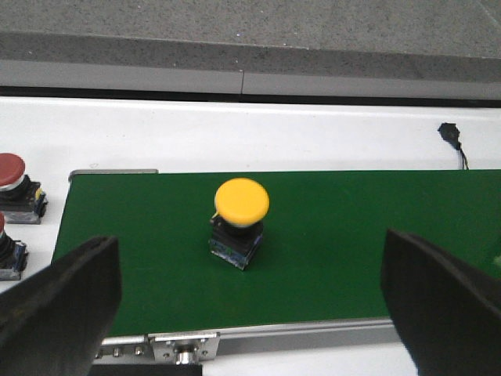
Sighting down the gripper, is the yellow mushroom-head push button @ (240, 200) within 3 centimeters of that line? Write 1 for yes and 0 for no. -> 0
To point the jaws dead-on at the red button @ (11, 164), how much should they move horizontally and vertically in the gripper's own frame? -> 21.0 centimeters left, 4.3 centimeters down
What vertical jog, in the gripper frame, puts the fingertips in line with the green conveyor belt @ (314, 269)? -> 11.8 centimeters down
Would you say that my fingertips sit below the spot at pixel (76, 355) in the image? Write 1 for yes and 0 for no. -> 0
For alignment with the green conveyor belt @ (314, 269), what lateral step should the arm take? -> 5.6 centimeters right
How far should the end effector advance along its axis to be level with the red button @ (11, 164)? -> roughly 23.3 centimeters
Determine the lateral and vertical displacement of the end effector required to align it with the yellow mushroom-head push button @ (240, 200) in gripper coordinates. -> 0.5 centimeters left, 4.3 centimeters down
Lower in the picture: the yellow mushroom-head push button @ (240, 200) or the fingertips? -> the fingertips
